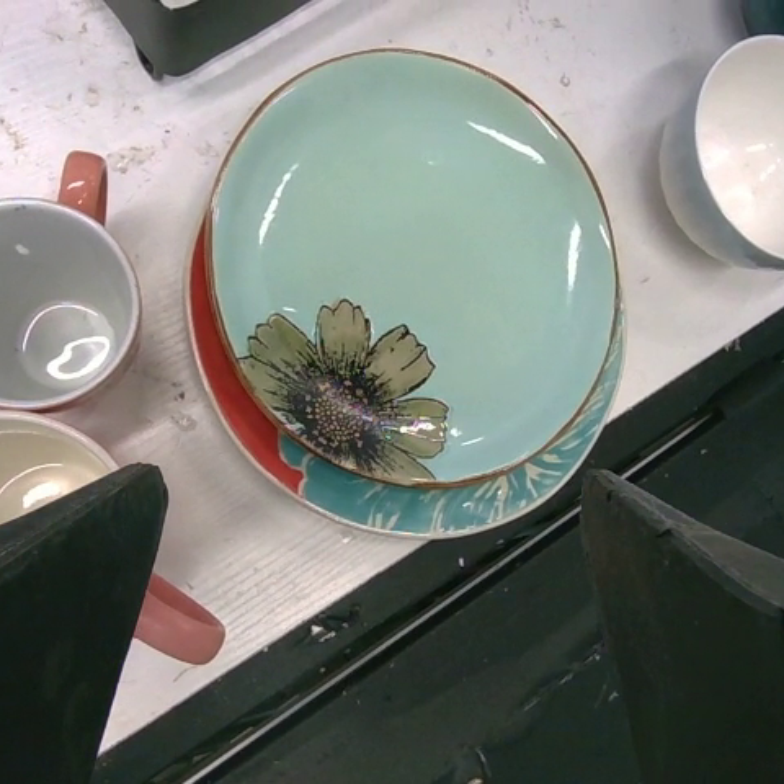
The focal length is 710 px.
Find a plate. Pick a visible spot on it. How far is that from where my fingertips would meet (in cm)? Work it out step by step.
Where the fingertips would meet: pixel (370, 481), depth ≈ 14.9 cm
Plate: pixel (415, 285), depth ≈ 33.7 cm
Ahead = object depth - fingertip depth = 33.7 - 14.9 = 18.8 cm
Right of the fingertips ≈ 1.5 cm
Down from the fingertips ≈ -7.2 cm
Straight-line distance = √(ahead² + right² + down²) = √(18.8² + 1.5² + (-7.2)²) = 20.2 cm
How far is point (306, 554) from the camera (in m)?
0.331
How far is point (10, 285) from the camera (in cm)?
26.1
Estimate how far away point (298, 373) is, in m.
0.311
